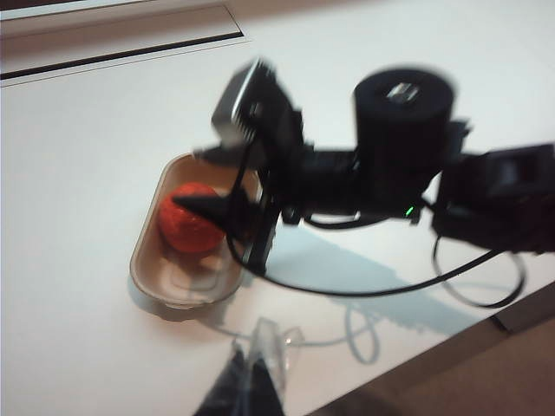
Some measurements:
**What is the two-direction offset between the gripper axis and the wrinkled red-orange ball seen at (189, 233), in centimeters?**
The alignment correction needed for the wrinkled red-orange ball seen at (189, 233) in the tool frame is 9.2 centimeters left and 14.0 centimeters down.

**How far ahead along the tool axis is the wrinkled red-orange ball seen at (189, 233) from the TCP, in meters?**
The wrinkled red-orange ball seen at (189, 233) lies ahead of the gripper tips, along the gripper axis, by 0.278 meters.

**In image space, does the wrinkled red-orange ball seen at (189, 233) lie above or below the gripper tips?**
The wrinkled red-orange ball seen at (189, 233) appears above the gripper tips in the shot.

